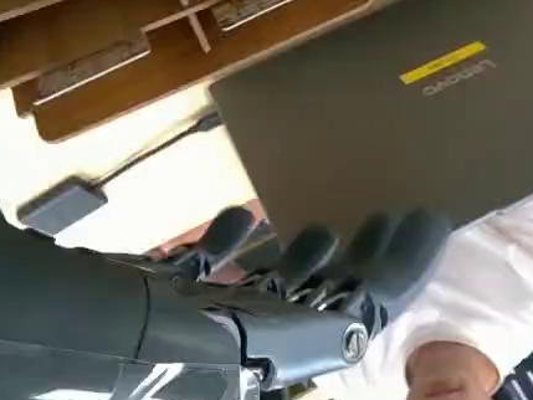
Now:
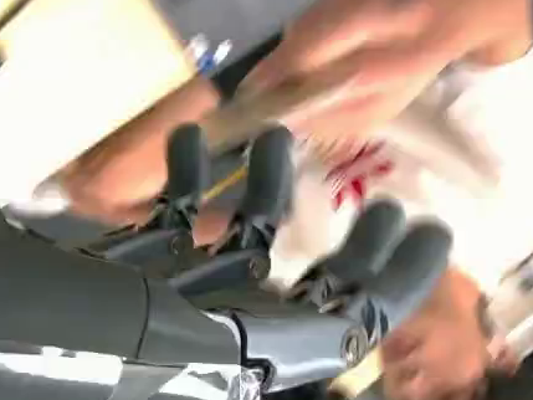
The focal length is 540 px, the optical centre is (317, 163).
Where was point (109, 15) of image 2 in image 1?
[205, 164]
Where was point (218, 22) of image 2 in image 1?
hidden
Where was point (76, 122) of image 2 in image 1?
[150, 233]
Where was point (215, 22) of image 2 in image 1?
hidden
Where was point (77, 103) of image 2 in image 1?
[156, 221]
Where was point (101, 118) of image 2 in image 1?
[171, 229]
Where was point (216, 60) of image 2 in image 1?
hidden
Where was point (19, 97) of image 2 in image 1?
[111, 220]
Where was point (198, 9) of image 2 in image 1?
hidden
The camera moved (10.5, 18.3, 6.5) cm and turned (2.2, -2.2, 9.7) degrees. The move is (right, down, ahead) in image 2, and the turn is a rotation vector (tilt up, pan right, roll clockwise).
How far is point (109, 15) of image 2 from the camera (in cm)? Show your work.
Same point in image 1: (205, 164)
Lens distortion: small
Corrected for the turn = (205, 164) rotated by (-2.2, 2.2, -9.7) degrees = (230, 202)
Shift in y = 202 - 15 = 187 px
Pixels from centre = 202 - 163 = 39 px
Depth = (focal length · move down - pixels from centre · move ahead) / shift = (540 · 18.3 - 39 · 6.5) / 187 = (9882 - 253.5) / 187 = 9628.5 / 187 = 51.5 cm
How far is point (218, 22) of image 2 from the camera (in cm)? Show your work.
Same point in image 1: hidden, so can't triangulate
Estimated depth ≈ 57.8 cm
